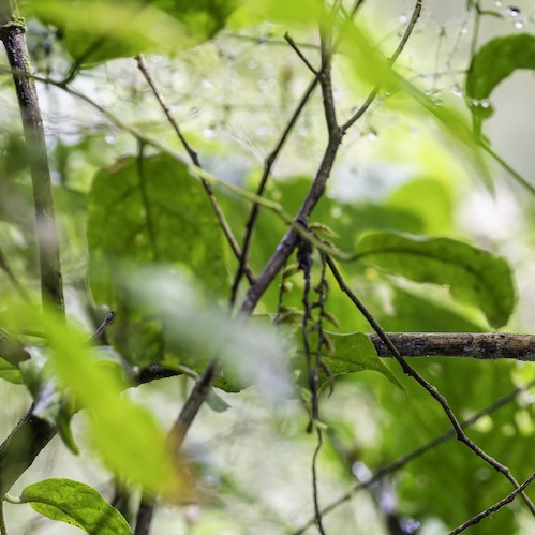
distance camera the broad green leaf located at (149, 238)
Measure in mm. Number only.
633

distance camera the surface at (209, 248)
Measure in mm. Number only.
636

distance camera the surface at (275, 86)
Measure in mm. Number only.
832

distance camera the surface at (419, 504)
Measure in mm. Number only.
846

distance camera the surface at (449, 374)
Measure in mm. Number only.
807

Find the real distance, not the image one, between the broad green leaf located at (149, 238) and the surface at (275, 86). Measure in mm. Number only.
222

